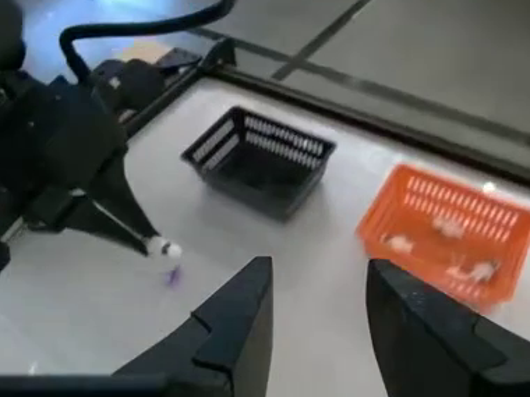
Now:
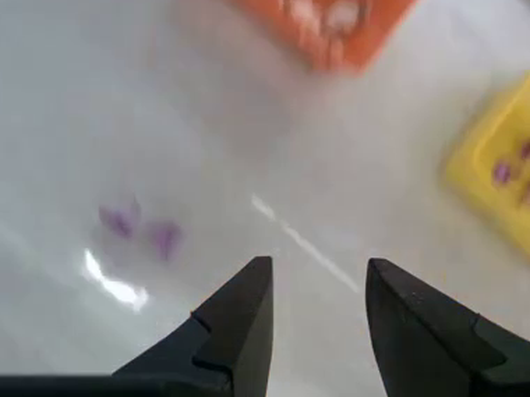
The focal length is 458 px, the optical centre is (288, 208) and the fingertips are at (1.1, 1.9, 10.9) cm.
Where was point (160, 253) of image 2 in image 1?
out of view
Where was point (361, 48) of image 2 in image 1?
[503, 286]
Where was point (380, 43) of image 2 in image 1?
[515, 280]
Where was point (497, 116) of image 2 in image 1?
out of view
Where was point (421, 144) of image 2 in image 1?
out of view
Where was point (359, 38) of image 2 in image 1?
[498, 282]
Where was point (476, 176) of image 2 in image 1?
out of view
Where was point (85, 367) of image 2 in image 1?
out of view
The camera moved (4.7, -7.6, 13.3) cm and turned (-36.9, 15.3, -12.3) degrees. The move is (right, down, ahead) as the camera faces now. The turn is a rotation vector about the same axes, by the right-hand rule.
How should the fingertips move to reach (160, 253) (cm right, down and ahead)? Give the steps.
Same point in image 1: out of view, so can't triangulate
Estimated depth ~ 29.4 cm
Right of the camera = (x - centre x) * depth / focal length = (160 - 288) * 29.4 / 458 = -8.2 cm
Down from the camera = (y - centre y) * depth / focal length = (253 - 208) * 29.4 / 458 = 2.9 cm
From the fingertips = (right, down, depth) - fingertips = (-8.2, 2.9, 29.4) - (1.1, 1.9, 10.9) = (-9.3, 1.0, 18.5) cm
If I closed now, would that point be between the fingertips? no
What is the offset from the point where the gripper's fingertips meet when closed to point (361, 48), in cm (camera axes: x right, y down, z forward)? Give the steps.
Same point in image 1: (503, 286)
Lens distortion: small, but the shift is too small to rely on once the turn is undone
Estimated depth ~ 28.6 cm
Right of the camera = (x - centre x) * depth / focal length = (361 - 288) * 28.6 / 458 = 4.6 cm
Down from the camera = (y - centre y) * depth / focal length = (48 - 208) * 28.6 / 458 = -10.0 cm
From the fingertips = (right, down, depth) - fingertips = (4.6, -10.0, 28.6) - (1.1, 1.9, 10.9) = (3.5, -11.9, 17.7) cm
If I closed now, would that point be between the fingertips? no
